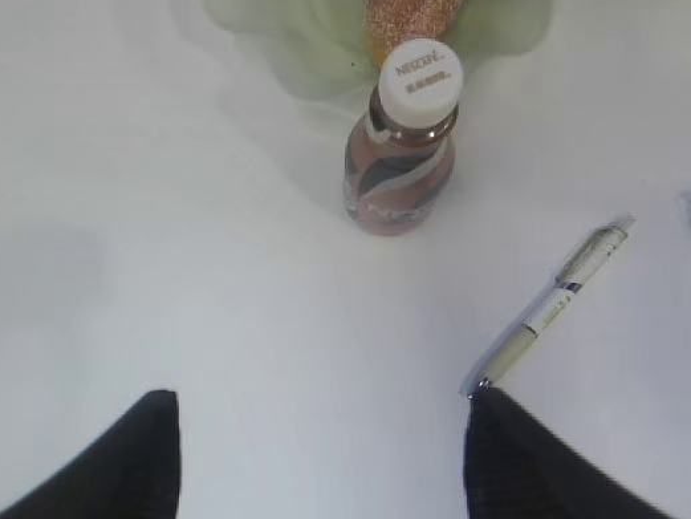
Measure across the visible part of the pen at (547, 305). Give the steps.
True size ≈ 14.7 cm
Edges: (470, 394), (626, 217)
Apparent size = √((626 - 470)² + (394 - 217)²) = 236 px
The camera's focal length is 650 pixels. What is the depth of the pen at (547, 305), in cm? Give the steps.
Depth = focal length × true size / apparent size = 650 × 14.7 / 236 = 40.5 cm
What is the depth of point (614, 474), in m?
0.376
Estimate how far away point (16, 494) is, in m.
0.382
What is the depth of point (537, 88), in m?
0.421
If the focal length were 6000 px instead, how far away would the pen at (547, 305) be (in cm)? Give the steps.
Depth = focal length × true size / apparent size = 6000 × 14.7 / 236 = 373.7 cm
